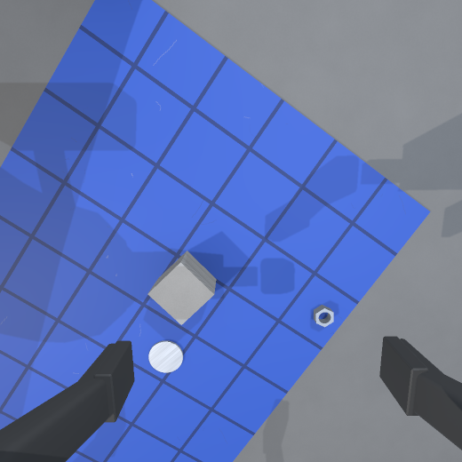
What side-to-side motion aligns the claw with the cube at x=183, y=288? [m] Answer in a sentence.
I need to move sideways to line up with the cube at x=183, y=288, and the move is 0.042 meters left.
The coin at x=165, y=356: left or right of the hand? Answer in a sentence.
With respect to the fingers, the coin at x=165, y=356 is located on the left.
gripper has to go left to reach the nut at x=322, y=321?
no
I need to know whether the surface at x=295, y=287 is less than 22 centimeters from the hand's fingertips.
yes
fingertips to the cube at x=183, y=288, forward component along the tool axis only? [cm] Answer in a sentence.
The remaining forward travel before the fingers are even with the cube at x=183, y=288 is 6.2 centimeters.
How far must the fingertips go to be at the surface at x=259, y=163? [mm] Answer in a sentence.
The surface at x=259, y=163 sits 126 millimeters from the gripper's fingertips.
